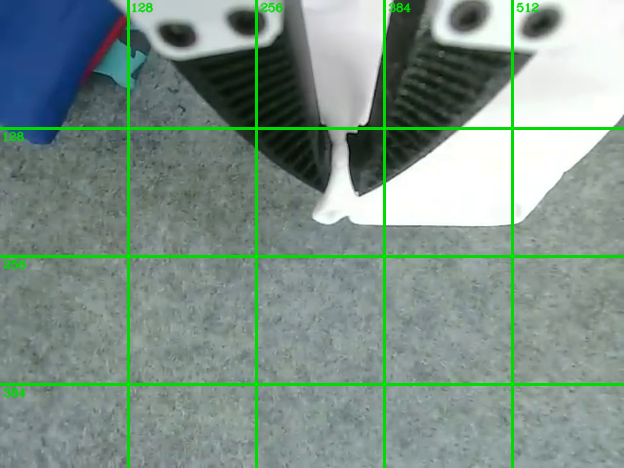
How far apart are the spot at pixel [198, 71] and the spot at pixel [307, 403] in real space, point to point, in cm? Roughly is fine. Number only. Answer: 14
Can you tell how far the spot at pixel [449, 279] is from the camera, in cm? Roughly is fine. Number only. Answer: 18
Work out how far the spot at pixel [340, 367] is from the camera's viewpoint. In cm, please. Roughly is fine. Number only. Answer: 18
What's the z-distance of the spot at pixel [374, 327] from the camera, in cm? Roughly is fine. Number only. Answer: 18
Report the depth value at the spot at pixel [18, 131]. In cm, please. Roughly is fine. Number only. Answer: 14
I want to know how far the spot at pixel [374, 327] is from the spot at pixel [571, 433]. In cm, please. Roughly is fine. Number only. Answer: 9
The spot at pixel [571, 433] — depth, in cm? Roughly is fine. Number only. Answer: 17
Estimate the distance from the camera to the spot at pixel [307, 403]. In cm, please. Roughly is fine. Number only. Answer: 18
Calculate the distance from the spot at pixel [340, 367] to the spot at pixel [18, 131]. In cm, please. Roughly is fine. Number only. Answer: 14
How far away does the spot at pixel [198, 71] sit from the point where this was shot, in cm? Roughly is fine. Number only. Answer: 8
